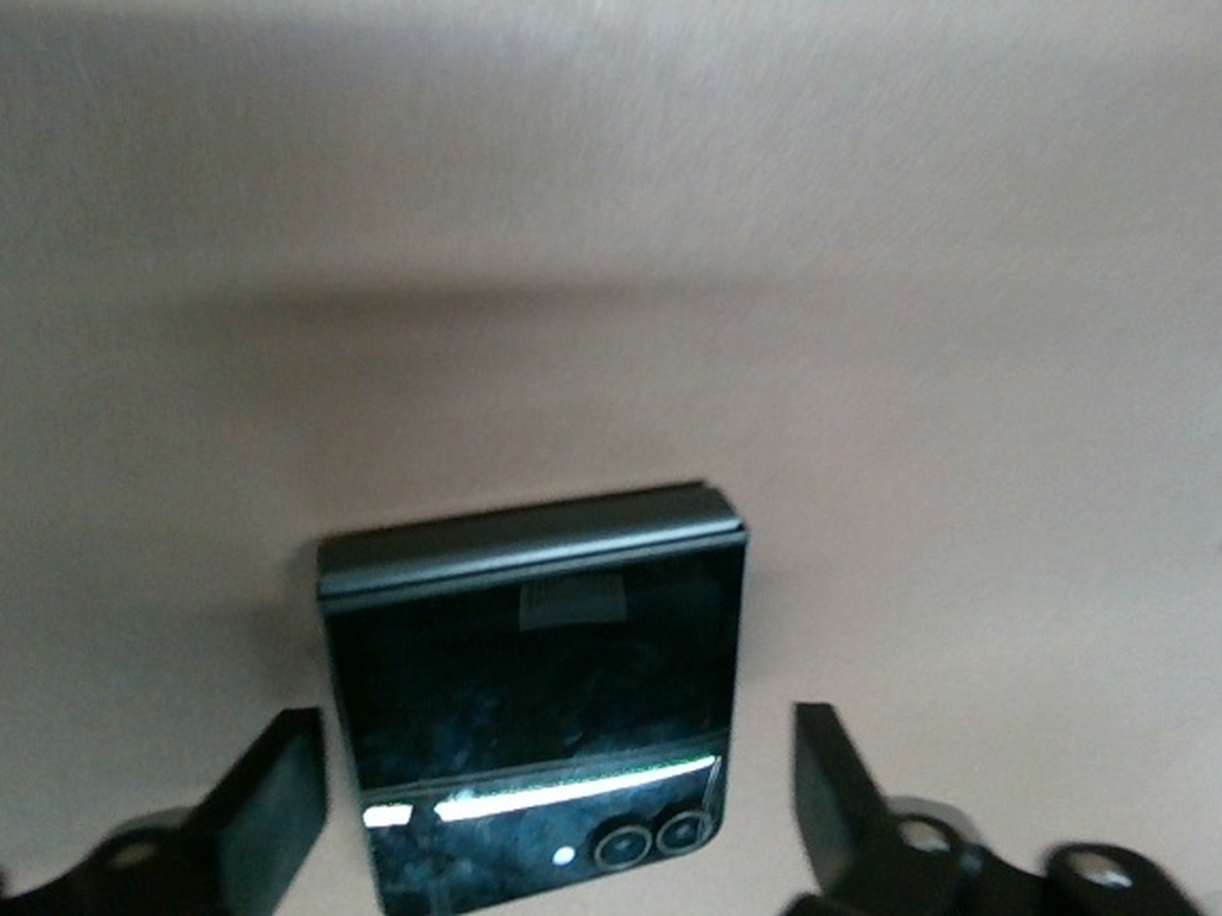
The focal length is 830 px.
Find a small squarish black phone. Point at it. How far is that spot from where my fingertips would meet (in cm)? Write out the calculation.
Where the fingertips would meet: at (562, 725), depth ≈ 16.4 cm
Small squarish black phone: at (536, 694), depth ≈ 14.6 cm
Forward = object depth - fingertip depth = 14.6 - 16.4 = -1.8 cm
Right of the fingertips ≈ -0.4 cm
Down from the fingertips ≈ -1.2 cm
Total distance = √(forward² + right² + down²) = √((-1.8)² + (-0.4)² + (-1.2)²) = 2.2 cm
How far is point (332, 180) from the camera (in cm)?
11.7
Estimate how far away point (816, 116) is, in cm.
13.3
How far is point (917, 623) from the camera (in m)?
0.19
